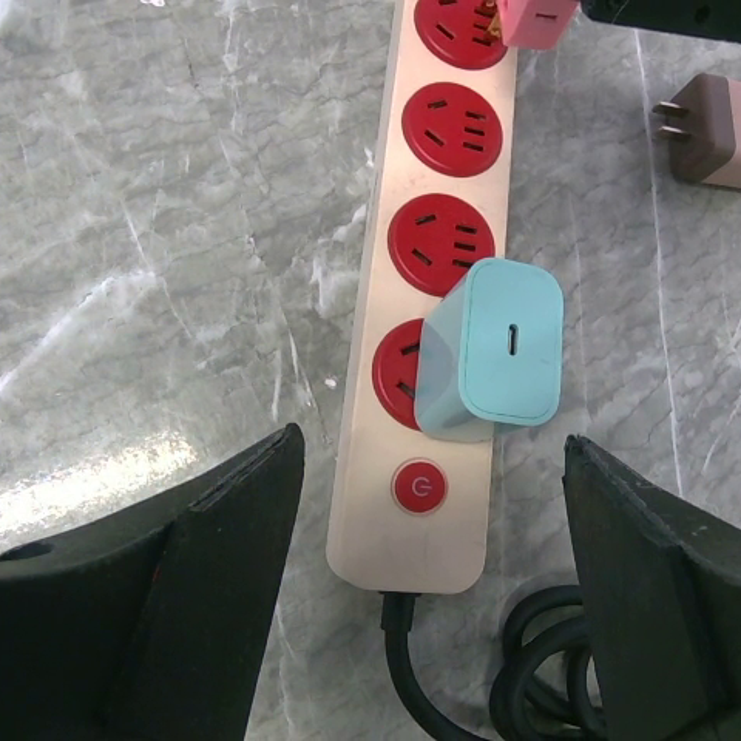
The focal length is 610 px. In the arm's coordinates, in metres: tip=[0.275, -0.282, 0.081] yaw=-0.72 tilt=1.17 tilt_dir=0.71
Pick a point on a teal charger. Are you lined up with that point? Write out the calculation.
Teal charger: pixel (491, 338)
Going straight down, the gripper lands at: (399, 462)
Error right in the image ≈ 0.012 m
Error up in the image ≈ 0.025 m
Image right, in the arm's axes = (cos(yaw), sin(yaw)) = (cos(-0.72), sin(-0.72)) = (0.752, -0.659)
Image up, in the arm's axes = (-sin(yaw), cos(yaw)) = (0.659, 0.752)
Move = error right * image right + error up * image up = 0.012 * (0.752, -0.659) + 0.025 * (0.659, 0.752) = (0.025, 0.011) m
Goal = tip + move = (0.275, -0.282) + (0.025, 0.011) = (0.300, -0.271) m
Distance to move = sqrt(0.025^2 + 0.011^2) = 0.027 m
Lined up (within 0.02 m)? 0.027 >= 0.02, so no
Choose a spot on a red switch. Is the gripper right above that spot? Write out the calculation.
Red switch: pixel (419, 485)
Going straight down, the gripper lands at: (399, 462)
Error right in the image ≈ 0.007 m
Error up in the image ≈ -0.007 m
Image right, in the arm's axes = (cos(yaw), sin(yaw)) = (cos(-0.72), sin(-0.72)) = (0.752, -0.659)
Image up, in the arm's axes = (-sin(yaw), cos(yaw)) = (0.659, 0.752)
Move = error right * image right + error up * image up = 0.007 * (0.752, -0.659) + (-0.007) * (0.659, 0.752) = (0.001, -0.010) m
Goal = tip + move = (0.275, -0.282) + (0.001, -0.010) = (0.276, -0.292) m
Distance to move = sqrt(0.001^2 + (-0.010)^2) = 0.010 m
Lined up (within 0.02 m)? 0.010 < 0.02, so yes
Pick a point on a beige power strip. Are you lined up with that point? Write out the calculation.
Beige power strip: pixel (388, 547)
Going straight down, the gripper lands at: (399, 462)
Error right in the image ≈ -0.001 m
Error up in the image ≈ -0.025 m
Image right, in the arm's axes = (cos(yaw), sin(yaw)) = (cos(-0.72), sin(-0.72)) = (0.752, -0.659)
Image up, in the arm's axes = (-sin(yaw), cos(yaw)) = (0.659, 0.752)
Move = error right * image right + error up * image up = -0.001 * (0.752, -0.659) + (-0.025) * (0.659, 0.752) = (-0.017, -0.018) m
Goal = tip + move = (0.275, -0.282) + (-0.017, -0.018) = (0.258, -0.300) m
Distance to move = sqrt((-0.017)^2 + (-0.018)^2) = 0.025 m
Lined up (within 0.02 m)? 0.025 >= 0.02, so no
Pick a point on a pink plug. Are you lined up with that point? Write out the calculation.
Pink plug: pixel (531, 23)
Going straight down, the gripper lands at: (399, 462)
Error right in the image ≈ 0.025 m
Error up in the image ≈ 0.129 m
Image right, in the arm's axes = (cos(yaw), sin(yaw)) = (cos(-0.72), sin(-0.72)) = (0.752, -0.659)
Image up, in the arm's axes = (-sin(yaw), cos(yaw)) = (0.659, 0.752)
Move = error right * image right + error up * image up = 0.025 * (0.752, -0.659) + 0.129 * (0.659, 0.752) = (0.104, 0.081) m
Goal = tip + move = (0.275, -0.282) + (0.104, 0.081) = (0.379, -0.201) m
Distance to move = sqrt(0.104^2 + 0.081^2) = 0.132 m
Lined up (within 0.02 m)? 0.132 >= 0.02, so no
